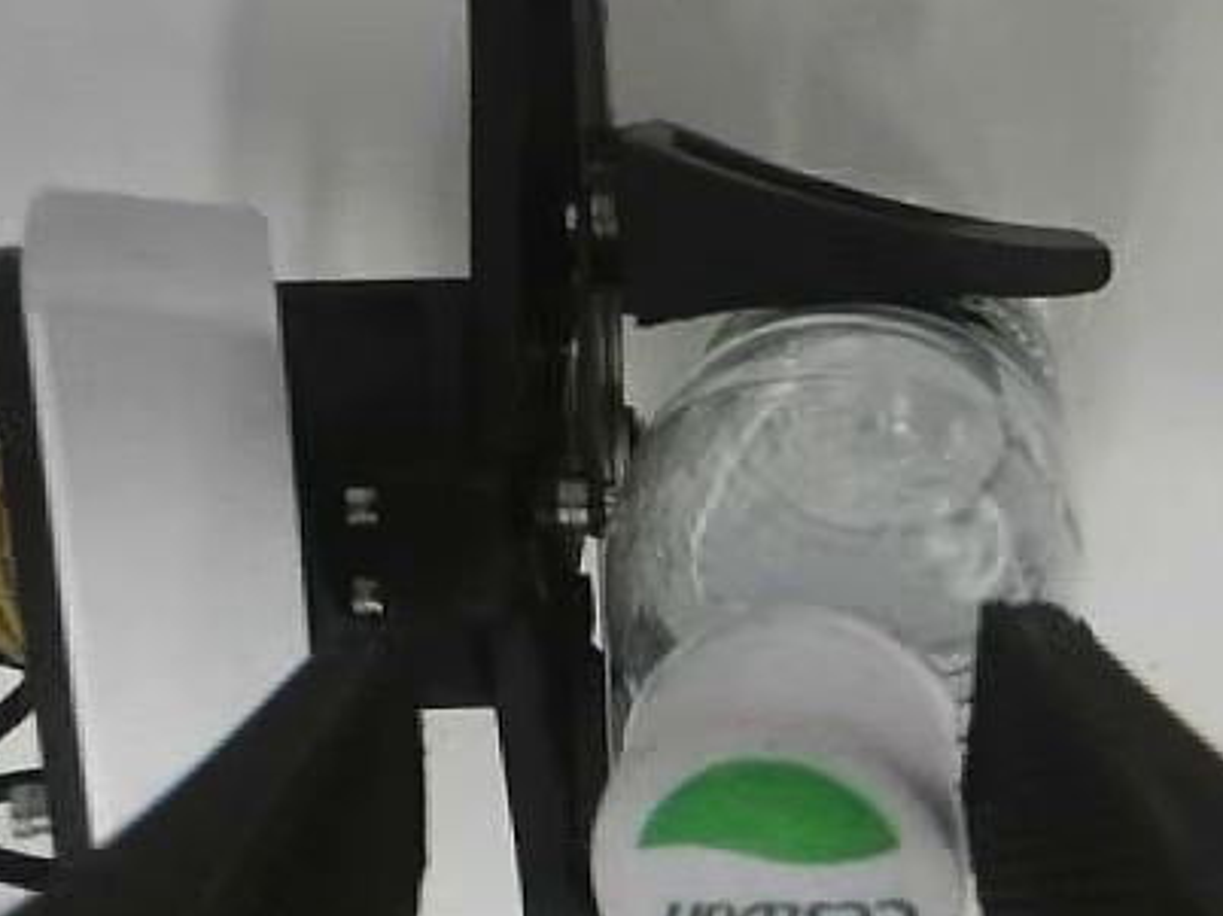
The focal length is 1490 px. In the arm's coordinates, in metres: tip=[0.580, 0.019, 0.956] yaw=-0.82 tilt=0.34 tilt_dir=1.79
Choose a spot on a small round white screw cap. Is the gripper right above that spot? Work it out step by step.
Small round white screw cap: at (783, 871)
Where the gripper would land: (725, 674)
Error right in the picture ≈ 0.006 m
Error up in the picture ≈ -0.014 m
Picture right, in the arm's axes = (cos(yaw), sin(yaw)) = (cos(-0.82), sin(-0.82)) = (0.682, -0.731)
Picture up, in the arm's axes = (-sin(yaw), cos(yaw)) = (0.731, 0.682)
Move = error right × picture right + error up × picture up = 0.006 × (0.682, -0.731) + (-0.014) × (0.731, 0.682) = (-0.006, -0.014) m
Goal = tip + move = (0.580, 0.019) + (-0.006, -0.014) = (0.574, 0.005) m
Length of the move = √((-0.006)² + (-0.014)²) = 0.015 m
Lined up (within 0.02 m)? 0.015 < 0.02, so yes
